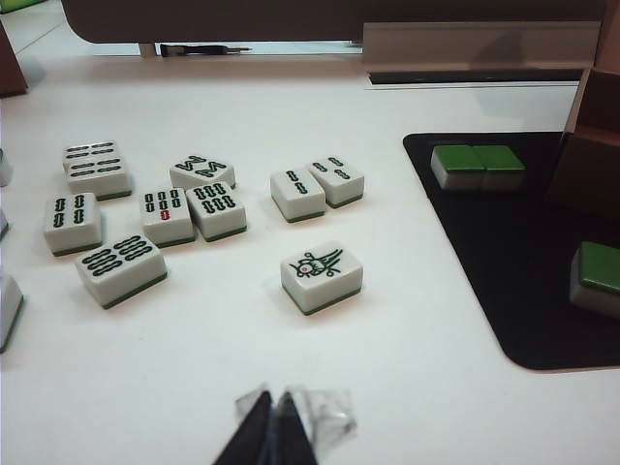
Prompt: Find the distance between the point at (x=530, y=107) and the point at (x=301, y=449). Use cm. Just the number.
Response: 55.7

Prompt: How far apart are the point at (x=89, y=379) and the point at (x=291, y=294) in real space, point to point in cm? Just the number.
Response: 12.0

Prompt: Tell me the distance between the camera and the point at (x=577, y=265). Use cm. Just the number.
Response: 27.6

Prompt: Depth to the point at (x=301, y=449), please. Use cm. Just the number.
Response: 7.9

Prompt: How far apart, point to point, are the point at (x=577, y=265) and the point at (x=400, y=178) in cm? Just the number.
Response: 16.5

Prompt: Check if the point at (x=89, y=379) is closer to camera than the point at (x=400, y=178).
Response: yes

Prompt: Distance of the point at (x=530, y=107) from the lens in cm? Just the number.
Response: 53.4

